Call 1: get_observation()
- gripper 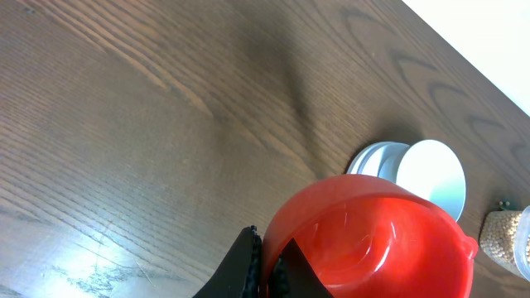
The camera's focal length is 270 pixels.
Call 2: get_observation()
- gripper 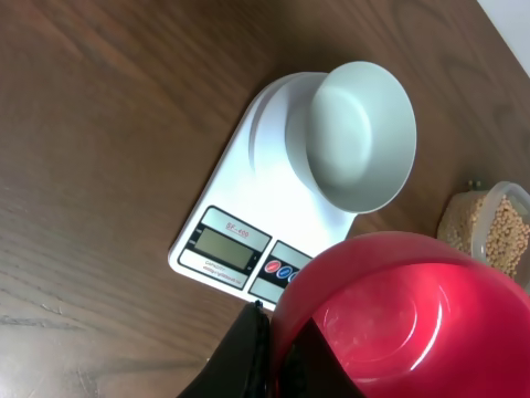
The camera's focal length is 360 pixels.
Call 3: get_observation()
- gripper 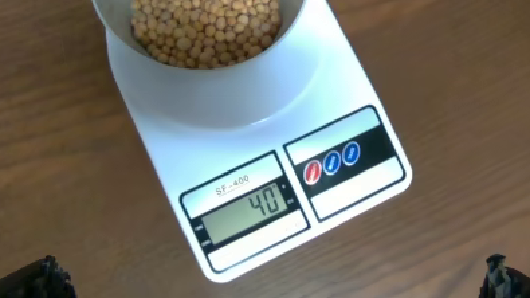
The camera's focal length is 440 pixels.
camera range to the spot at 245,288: 28.9 cm
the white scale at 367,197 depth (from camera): 28.9 cm
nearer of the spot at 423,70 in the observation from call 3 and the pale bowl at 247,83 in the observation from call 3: the pale bowl at 247,83 in the observation from call 3
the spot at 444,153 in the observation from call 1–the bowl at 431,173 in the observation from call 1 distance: 4.0 cm
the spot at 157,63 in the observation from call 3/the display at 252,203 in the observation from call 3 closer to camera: the spot at 157,63 in the observation from call 3
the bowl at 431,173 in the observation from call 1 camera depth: 38.1 cm
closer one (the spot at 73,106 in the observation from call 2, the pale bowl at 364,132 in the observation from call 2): the spot at 73,106 in the observation from call 2
